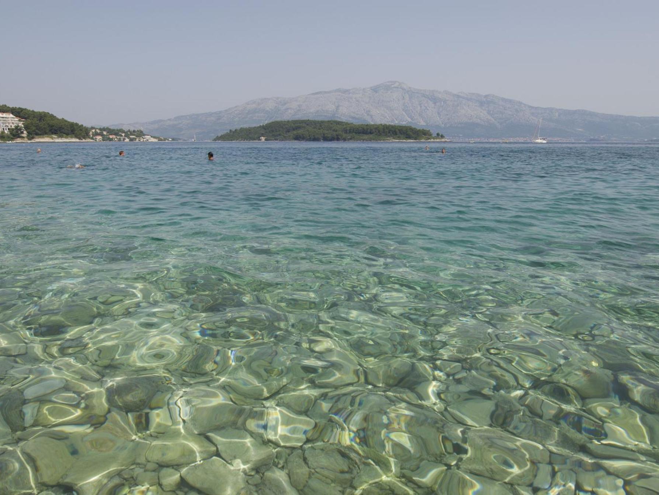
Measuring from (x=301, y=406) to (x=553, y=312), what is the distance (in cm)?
390

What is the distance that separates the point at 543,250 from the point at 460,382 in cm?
602

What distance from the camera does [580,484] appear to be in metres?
2.69

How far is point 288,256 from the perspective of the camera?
25.9ft

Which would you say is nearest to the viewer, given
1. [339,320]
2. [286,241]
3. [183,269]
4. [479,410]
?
[479,410]

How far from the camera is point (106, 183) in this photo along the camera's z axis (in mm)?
20751

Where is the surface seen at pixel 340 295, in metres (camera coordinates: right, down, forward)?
(0.16, 0.73, 5.93)

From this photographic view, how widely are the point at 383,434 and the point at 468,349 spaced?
1762 millimetres

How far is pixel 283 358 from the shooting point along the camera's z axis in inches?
164

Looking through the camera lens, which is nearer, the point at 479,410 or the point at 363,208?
the point at 479,410

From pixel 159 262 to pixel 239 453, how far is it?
524cm

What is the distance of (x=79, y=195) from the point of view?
1612 cm

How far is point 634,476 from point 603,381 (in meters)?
1.28

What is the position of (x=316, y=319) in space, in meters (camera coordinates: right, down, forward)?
(-0.18, 0.96, 5.10)

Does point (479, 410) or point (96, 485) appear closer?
point (96, 485)

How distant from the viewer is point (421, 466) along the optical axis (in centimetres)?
284

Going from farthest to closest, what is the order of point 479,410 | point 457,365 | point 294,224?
point 294,224, point 457,365, point 479,410

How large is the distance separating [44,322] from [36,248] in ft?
13.4

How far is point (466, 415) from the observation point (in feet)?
11.1

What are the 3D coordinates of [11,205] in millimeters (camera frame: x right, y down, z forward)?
(-10933, -1435, 12918)

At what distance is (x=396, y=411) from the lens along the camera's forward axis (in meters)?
3.40

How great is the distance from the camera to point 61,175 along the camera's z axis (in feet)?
81.0
